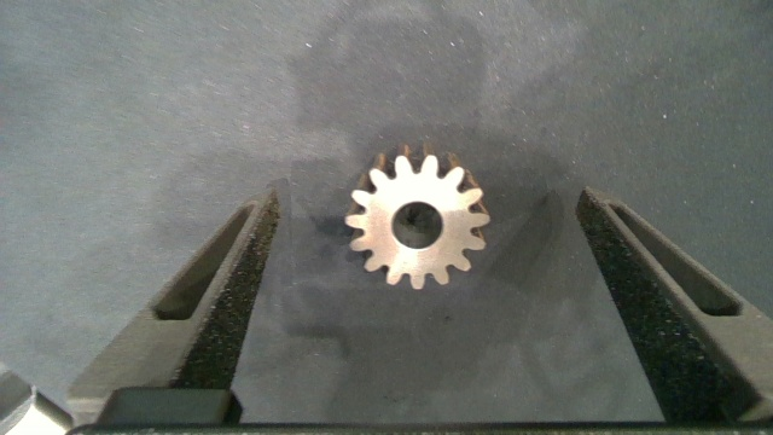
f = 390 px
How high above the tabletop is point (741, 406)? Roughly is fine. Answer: 8 cm
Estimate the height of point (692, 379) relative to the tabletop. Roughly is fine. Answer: 7 cm
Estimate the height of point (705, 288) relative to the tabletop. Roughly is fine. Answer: 6 cm
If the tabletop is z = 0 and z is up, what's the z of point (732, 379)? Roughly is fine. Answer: 8 cm
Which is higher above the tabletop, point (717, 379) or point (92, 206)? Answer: point (717, 379)
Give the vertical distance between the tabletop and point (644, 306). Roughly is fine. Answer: 5 cm
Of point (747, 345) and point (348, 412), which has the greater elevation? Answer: point (747, 345)
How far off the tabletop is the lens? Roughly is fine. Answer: 13 cm
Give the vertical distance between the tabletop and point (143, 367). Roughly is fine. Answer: 8 cm
